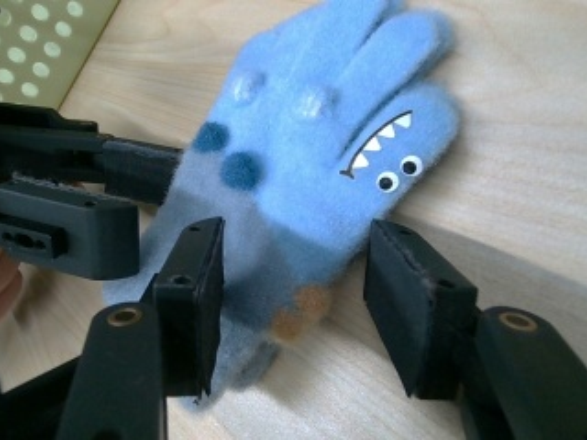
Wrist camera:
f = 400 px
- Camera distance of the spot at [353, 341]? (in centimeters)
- 11.4 centimeters
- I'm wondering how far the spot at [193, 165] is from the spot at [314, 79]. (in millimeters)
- 49 millimeters
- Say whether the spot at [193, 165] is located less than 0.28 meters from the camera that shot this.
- yes
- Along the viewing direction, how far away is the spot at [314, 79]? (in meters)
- 0.128 meters
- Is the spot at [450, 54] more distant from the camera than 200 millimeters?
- no
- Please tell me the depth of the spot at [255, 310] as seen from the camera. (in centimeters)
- 11.2 centimeters
